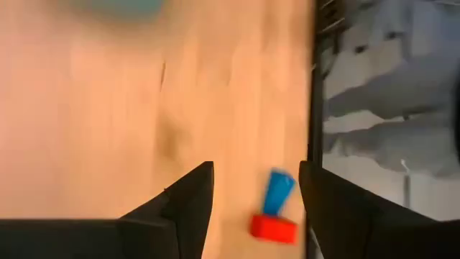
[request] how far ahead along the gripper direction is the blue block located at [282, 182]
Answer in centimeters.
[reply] 21.6 cm
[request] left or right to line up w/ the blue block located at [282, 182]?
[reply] Right
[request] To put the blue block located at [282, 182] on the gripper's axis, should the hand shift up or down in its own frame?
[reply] Down
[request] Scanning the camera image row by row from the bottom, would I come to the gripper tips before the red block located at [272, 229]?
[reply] No
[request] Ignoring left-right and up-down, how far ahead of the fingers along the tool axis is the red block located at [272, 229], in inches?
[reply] 6.8 in
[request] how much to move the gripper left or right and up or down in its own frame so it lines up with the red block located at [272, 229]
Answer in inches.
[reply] 1.9 in right, then 7.6 in down
